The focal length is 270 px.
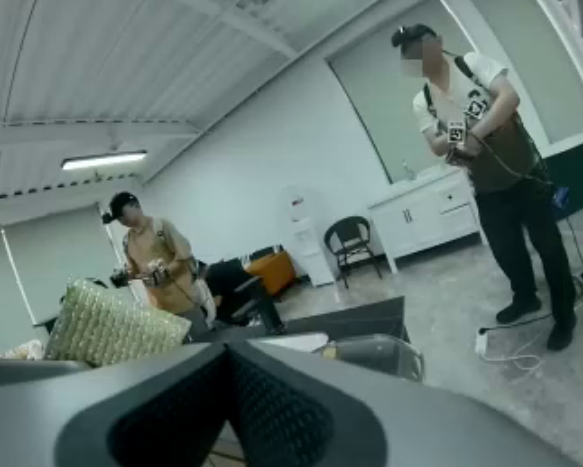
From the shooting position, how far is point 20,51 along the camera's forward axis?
1.094m

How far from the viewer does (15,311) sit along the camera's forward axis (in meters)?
2.747

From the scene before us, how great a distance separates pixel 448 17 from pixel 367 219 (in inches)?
100.76

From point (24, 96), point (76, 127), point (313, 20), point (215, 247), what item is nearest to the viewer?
point (24, 96)

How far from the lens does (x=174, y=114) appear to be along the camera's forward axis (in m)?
3.318

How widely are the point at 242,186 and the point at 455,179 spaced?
2765mm

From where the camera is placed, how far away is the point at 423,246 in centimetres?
270.4

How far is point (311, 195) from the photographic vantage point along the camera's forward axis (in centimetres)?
363.4

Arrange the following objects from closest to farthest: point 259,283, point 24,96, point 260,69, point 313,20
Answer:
point 259,283
point 24,96
point 313,20
point 260,69

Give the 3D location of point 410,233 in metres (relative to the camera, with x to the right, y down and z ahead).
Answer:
(1.191, 0.010, 2.720)

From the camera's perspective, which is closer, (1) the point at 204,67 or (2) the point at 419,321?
(2) the point at 419,321

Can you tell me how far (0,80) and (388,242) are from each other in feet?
12.579

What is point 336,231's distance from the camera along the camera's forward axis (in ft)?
10.962

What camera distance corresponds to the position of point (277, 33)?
2.574m

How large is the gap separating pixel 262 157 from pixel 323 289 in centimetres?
196.9

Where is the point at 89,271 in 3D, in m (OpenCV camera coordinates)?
(-3.424, 0.730, 3.861)

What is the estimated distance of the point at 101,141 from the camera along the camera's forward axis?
2621mm

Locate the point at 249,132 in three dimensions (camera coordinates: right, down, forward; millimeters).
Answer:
(-568, -1464, 3739)

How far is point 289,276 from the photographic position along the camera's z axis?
12.518 ft

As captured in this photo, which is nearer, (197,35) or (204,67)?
(197,35)

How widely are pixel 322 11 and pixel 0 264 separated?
5654 mm

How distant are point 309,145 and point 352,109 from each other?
0.707 metres

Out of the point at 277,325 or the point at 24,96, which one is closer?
the point at 277,325
